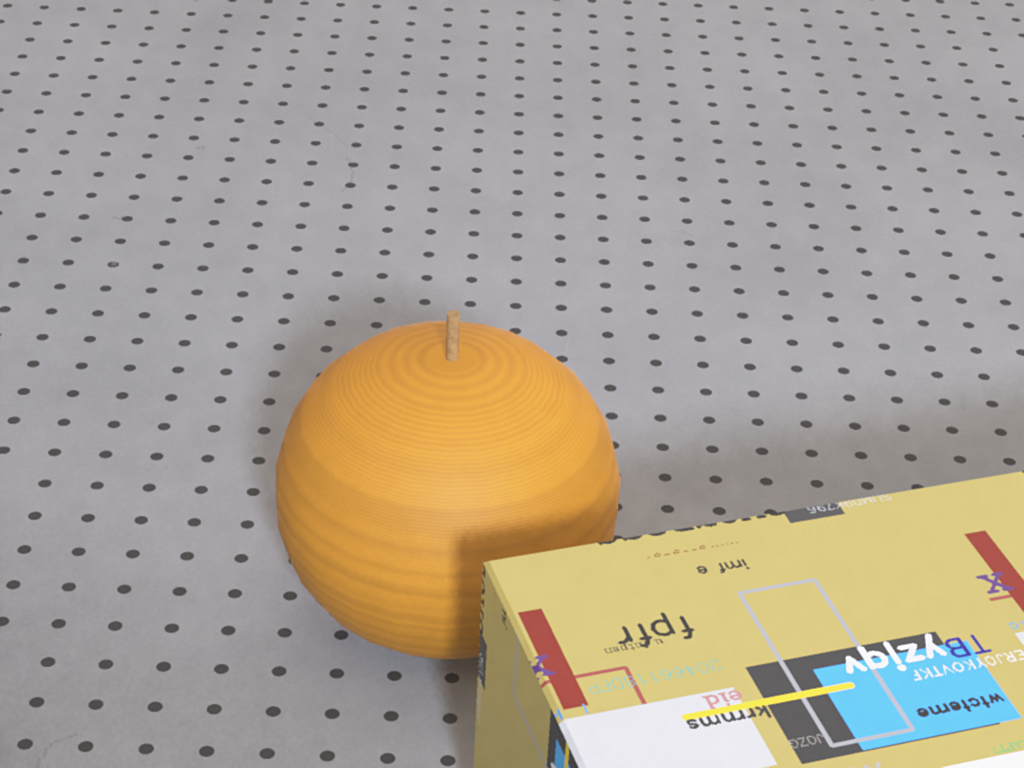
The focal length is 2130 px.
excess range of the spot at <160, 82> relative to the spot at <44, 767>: 23.2 cm
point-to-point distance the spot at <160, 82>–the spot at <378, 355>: 25.1 cm
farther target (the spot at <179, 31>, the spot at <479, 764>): the spot at <179, 31>
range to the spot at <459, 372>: 40.7 cm
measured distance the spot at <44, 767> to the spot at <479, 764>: 8.6 cm
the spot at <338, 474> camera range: 40.1 cm
